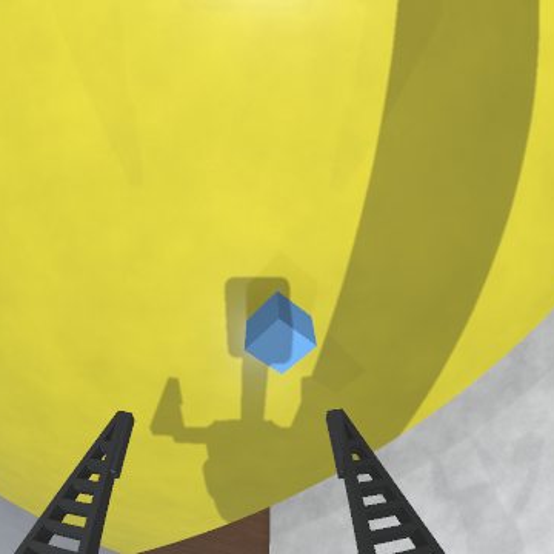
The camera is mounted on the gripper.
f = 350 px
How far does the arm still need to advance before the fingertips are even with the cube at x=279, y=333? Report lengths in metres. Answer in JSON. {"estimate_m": 0.048}
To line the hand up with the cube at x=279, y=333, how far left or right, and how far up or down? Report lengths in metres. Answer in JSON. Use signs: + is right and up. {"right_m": 0.023, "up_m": 0.004}
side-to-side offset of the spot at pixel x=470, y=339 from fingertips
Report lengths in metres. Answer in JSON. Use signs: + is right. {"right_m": 0.154}
